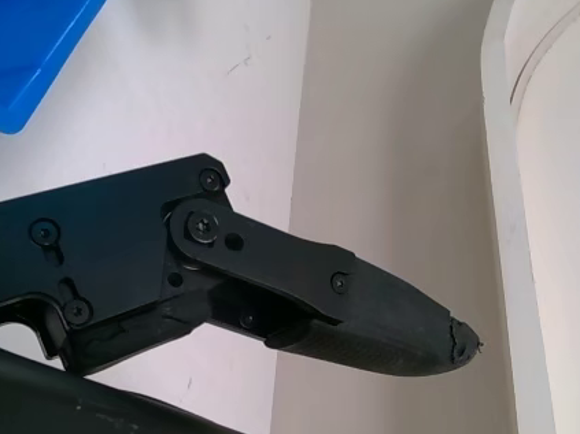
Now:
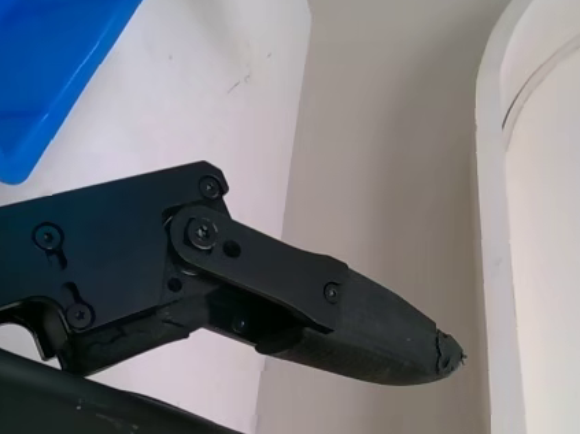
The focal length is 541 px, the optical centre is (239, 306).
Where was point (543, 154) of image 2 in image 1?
[551, 121]
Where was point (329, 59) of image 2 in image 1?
[331, 42]
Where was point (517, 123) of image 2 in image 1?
[523, 93]
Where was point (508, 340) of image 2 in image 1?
[519, 301]
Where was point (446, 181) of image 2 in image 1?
[453, 154]
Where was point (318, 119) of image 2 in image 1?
[323, 102]
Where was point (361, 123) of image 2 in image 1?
[365, 103]
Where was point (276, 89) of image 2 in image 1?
[278, 73]
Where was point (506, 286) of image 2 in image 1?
[515, 249]
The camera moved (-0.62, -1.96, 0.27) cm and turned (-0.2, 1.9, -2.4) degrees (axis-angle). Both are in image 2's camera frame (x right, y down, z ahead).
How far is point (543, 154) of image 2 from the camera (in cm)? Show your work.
Same point in image 1: (551, 121)
Lens distortion: small
Corrected for the turn = (551, 121) rotated by (0.2, -1.9, 2.4) degrees = (535, 135)
Parallax in y = 135 - 154 = -19 px
Pixels from centre = 135 - 306 = -171 px
Depth = (focal length · move down - pixels from centre · move ahead) / parallax = (541 · (-1.96) - (-171) · 0.27) / (-19) = (-1060.36 - (-46.17)) / (-19) = -1014.19 / (-19) = 53.4 cm
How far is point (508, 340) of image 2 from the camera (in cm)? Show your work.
Same point in image 1: (519, 301)
Lens distortion: small
Corrected for the turn = (519, 301) rotated by (0.2, -1.9, 2.4) degrees = (497, 310)
Parallax in y = 310 - 340 = -30 px
Pixels from centre = 310 - 306 = 4 px
Depth = (focal length · move down - pixels from centre · move ahead) / parallax = (541 · (-1.96) - 4 · 0.27) / (-30) = (-1060.36 - 1.08) / (-30) = -1061.44 / (-30) = 35.4 cm
